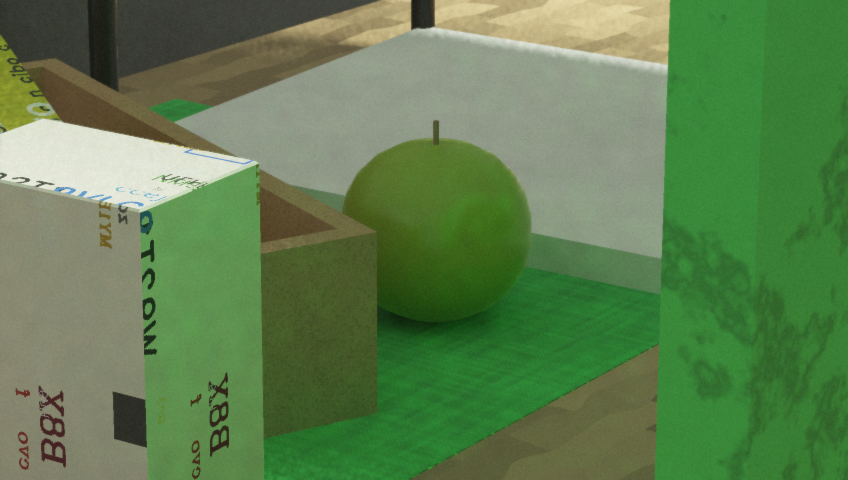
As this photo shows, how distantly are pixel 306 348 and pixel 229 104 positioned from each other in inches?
15.91

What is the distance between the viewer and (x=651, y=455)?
107.6cm

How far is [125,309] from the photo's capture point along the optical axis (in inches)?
34.31

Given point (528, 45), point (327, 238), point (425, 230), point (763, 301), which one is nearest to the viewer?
point (763, 301)

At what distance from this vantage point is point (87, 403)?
89.1 cm

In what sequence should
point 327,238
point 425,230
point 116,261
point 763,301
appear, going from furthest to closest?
point 425,230, point 327,238, point 116,261, point 763,301

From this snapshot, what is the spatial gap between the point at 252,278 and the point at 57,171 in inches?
2.84

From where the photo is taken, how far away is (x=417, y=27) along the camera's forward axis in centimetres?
162.3

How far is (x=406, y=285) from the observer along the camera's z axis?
117.9 centimetres

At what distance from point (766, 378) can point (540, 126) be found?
0.915 m

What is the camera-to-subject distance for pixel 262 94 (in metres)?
1.490

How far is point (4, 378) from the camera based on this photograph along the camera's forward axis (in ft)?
2.980

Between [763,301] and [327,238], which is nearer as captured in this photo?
[763,301]

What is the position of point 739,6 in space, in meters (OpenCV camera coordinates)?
(0.056, -0.041, 0.500)

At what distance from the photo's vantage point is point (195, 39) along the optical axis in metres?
1.958

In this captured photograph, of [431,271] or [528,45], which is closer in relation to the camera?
[431,271]

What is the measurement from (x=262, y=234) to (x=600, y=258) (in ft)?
0.591

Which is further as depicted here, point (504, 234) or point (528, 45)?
point (528, 45)

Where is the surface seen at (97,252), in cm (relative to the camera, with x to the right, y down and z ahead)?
(-10.0, 0.4, 87.1)

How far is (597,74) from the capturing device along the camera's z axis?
153.0 cm

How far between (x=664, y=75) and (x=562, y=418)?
0.453 meters

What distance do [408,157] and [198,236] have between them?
31.0 cm

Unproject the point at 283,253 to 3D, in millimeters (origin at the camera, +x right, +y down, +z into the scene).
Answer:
(-53, 5, 1070)
